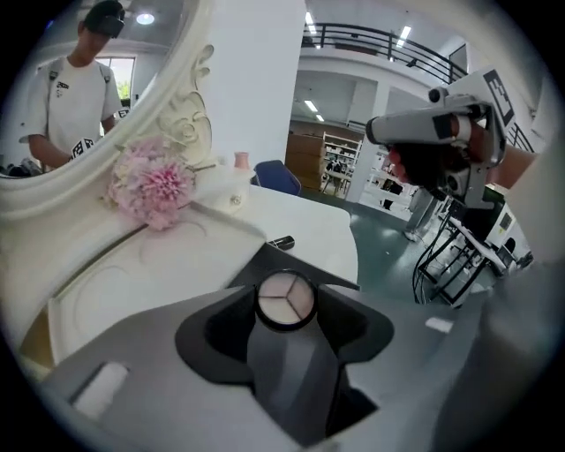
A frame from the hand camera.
Prompt: Which sits in front relative to the camera, the point at (x=384, y=223) or the point at (x=304, y=159)? Answer in a sentence.
Response: The point at (x=384, y=223) is nearer.

Prompt: Which is nearer in depth, the point at (x=366, y=215) or the point at (x=339, y=249)? Answer in a sentence.
Response: The point at (x=339, y=249) is nearer.

Prompt: Are the camera and the point at (x=295, y=249) less than 61 centimetres apart?
Response: Yes.

Prompt: Please tell me the depth of the point at (x=290, y=196) as seen from the camera. Answer in a sentence.
Response: It's 45.5 centimetres away.

Prompt: How much distance separates the camera from the point at (x=340, y=267)? Tell me briefly.
Response: About 22.8 centimetres from the camera.

